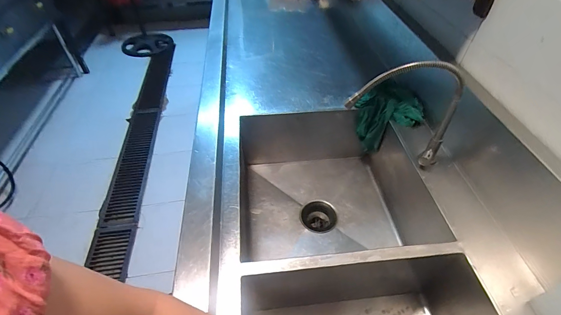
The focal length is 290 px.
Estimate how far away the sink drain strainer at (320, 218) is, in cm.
90.7
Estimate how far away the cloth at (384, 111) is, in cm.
89.7
